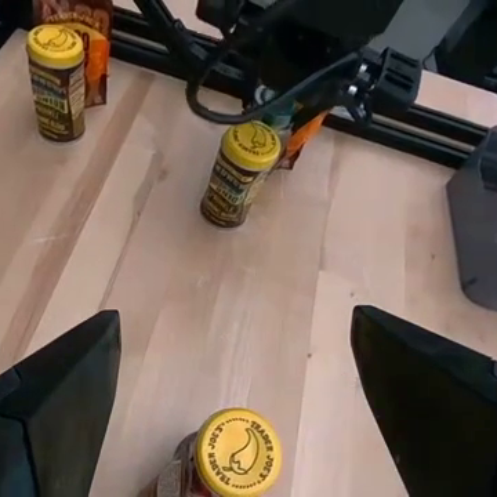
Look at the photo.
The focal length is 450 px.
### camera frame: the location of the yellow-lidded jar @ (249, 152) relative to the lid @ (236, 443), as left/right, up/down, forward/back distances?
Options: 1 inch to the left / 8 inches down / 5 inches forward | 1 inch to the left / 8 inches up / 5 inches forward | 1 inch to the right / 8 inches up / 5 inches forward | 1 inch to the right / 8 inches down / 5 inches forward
1 inch to the right / 8 inches up / 5 inches forward

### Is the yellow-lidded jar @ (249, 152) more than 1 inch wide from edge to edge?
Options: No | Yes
Yes

